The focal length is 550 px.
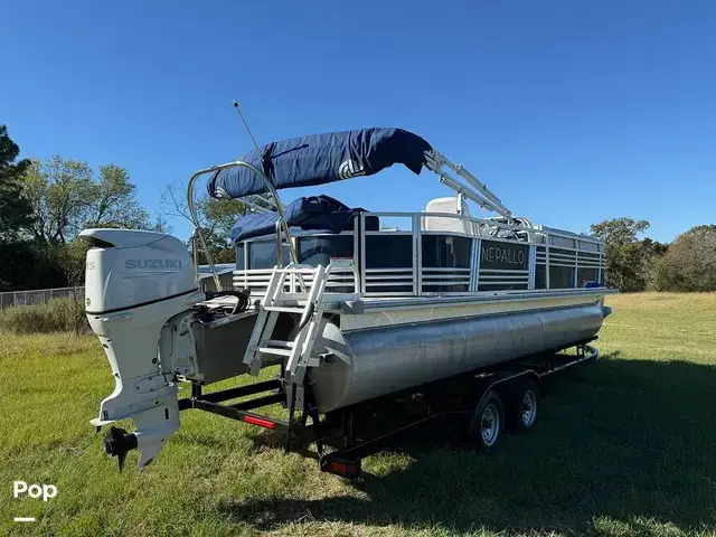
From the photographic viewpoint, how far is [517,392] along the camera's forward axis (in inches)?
246

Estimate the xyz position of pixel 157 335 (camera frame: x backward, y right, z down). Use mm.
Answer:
(-3986, -1460, 484)

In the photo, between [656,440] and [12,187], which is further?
[12,187]

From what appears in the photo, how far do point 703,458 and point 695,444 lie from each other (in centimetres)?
44

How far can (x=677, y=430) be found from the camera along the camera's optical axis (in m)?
6.29

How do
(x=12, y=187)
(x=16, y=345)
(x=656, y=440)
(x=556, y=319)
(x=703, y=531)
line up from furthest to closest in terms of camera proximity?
(x=12, y=187) → (x=16, y=345) → (x=556, y=319) → (x=656, y=440) → (x=703, y=531)

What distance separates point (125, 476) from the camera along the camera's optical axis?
4758mm

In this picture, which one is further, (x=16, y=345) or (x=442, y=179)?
(x=16, y=345)

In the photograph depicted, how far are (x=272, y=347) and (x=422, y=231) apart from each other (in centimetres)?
185

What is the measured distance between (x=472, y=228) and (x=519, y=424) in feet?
7.70

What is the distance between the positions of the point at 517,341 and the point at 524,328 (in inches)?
8.6

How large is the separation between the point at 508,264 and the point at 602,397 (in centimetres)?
278

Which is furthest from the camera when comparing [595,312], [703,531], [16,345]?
[16,345]

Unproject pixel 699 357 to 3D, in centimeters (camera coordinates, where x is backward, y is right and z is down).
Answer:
(-1161, 724, 188)

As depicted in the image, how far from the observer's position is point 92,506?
4.17 metres

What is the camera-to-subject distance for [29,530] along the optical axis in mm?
3826

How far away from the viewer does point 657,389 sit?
8352 mm

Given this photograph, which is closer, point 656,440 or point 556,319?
point 656,440

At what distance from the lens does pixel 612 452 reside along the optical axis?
18.2ft

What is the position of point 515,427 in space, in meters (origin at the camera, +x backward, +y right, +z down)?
(-6.25, 1.79, 1.82)

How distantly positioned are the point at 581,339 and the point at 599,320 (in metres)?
0.61

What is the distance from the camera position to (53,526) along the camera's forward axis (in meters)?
3.89

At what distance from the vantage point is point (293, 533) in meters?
3.93
